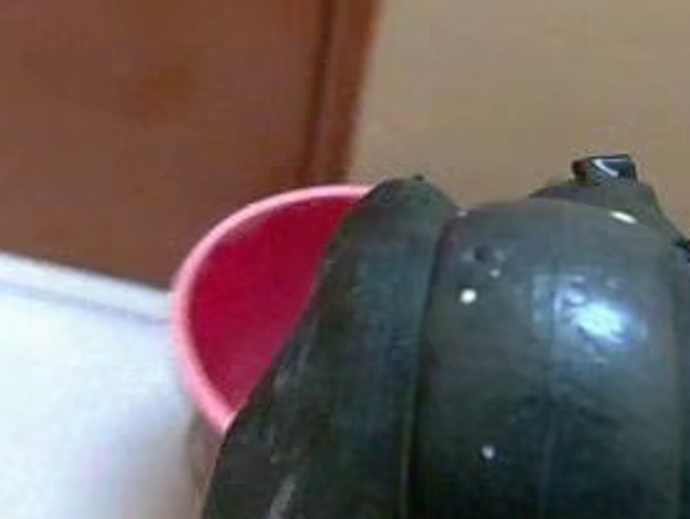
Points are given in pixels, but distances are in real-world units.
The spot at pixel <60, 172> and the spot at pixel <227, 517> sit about nine hundred thirty-three millimetres from each other.
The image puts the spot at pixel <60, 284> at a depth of one thousand thirty-five millimetres.
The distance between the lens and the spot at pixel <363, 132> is eight hundred fifty-two millimetres.
